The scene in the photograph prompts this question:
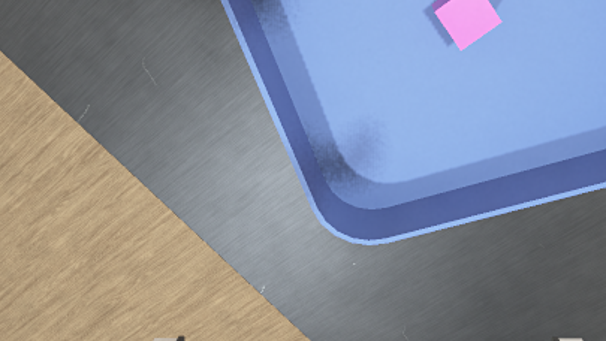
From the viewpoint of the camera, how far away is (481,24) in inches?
14.05

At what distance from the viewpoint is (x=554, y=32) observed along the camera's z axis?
38.2cm

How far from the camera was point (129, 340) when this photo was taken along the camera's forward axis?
4.893 ft

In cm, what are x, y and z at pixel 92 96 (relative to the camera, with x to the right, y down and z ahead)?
(-17.9, -6.4, 47.3)

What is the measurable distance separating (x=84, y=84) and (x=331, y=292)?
296mm

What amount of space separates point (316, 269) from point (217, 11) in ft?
0.84

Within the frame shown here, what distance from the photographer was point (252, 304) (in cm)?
137.4

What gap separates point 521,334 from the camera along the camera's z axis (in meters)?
0.52

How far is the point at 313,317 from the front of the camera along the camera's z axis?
1.795 ft

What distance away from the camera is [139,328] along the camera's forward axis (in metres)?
1.47

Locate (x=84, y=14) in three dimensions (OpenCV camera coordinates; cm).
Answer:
(-17.3, -12.5, 44.1)

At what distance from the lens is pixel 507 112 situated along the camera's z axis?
1.364 feet
